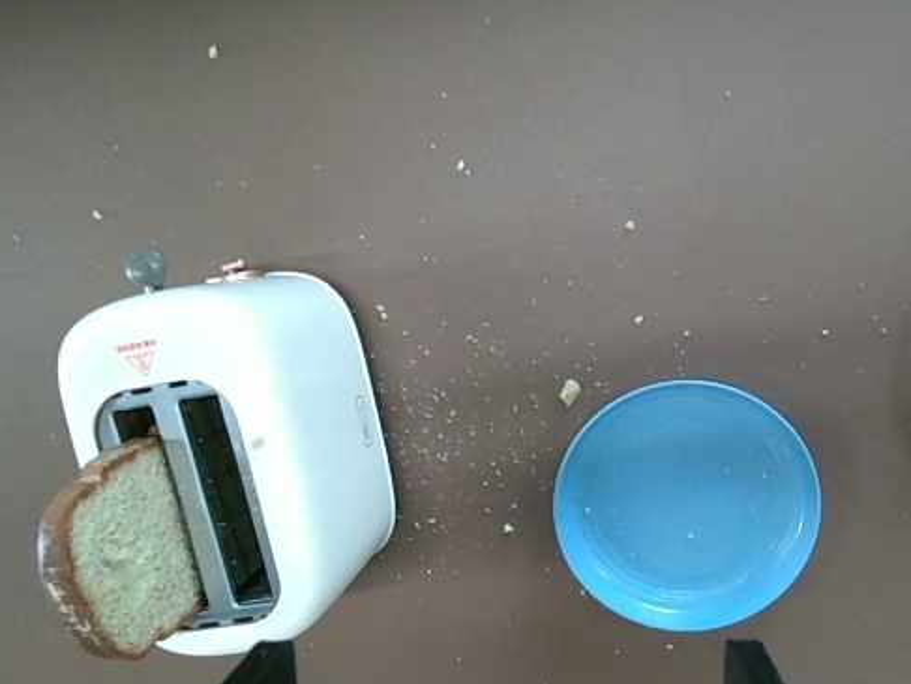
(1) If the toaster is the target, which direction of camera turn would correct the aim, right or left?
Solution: Left.
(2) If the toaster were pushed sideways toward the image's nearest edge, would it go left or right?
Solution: Left.
